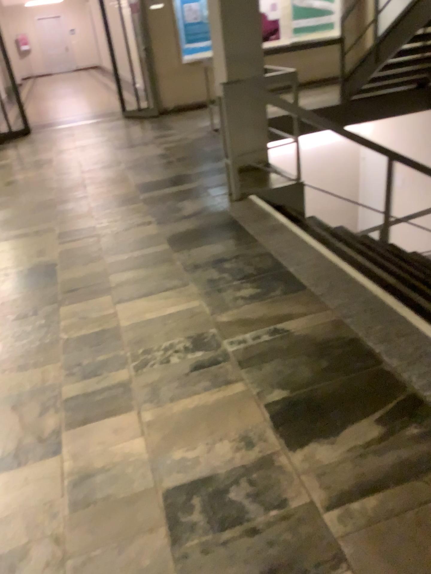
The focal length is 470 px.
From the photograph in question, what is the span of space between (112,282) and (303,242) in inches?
49.8

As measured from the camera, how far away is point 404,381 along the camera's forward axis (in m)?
1.88

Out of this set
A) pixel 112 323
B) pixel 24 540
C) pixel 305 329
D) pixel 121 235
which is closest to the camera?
pixel 24 540

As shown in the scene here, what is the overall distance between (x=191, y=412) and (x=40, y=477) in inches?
23.2

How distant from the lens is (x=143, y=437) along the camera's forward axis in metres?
1.78

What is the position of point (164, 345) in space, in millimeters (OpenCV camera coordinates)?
(-247, 315, 2289)

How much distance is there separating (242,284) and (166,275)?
0.51m

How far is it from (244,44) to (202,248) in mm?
2181

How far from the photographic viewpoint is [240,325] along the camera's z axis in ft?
7.77

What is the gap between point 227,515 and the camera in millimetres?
1460

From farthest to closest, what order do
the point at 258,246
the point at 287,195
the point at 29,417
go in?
the point at 287,195
the point at 258,246
the point at 29,417

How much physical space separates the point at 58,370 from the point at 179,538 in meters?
1.09

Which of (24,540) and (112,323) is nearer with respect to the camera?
(24,540)

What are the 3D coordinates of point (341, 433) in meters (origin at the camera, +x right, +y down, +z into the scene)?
(0.46, 0.55, 1.69)

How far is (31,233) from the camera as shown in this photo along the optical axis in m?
3.90

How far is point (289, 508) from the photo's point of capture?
1.45 m

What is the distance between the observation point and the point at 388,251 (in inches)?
137

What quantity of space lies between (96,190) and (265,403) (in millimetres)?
3432

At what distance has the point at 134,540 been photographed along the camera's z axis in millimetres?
1418

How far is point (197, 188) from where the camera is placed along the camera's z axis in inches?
172

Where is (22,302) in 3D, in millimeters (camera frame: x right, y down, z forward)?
(-1177, 135, 2879)

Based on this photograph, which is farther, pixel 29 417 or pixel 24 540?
pixel 29 417

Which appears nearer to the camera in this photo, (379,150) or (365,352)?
(365,352)
